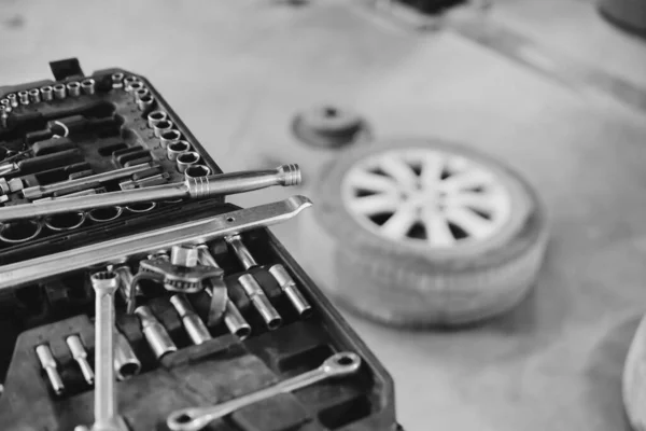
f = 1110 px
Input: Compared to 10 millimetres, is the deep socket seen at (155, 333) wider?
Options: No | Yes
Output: Yes
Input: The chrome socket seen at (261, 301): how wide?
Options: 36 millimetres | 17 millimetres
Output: 17 millimetres
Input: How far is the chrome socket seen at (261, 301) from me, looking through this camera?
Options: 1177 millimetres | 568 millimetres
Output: 1177 millimetres
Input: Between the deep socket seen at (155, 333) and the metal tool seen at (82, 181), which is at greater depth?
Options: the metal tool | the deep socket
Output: the metal tool
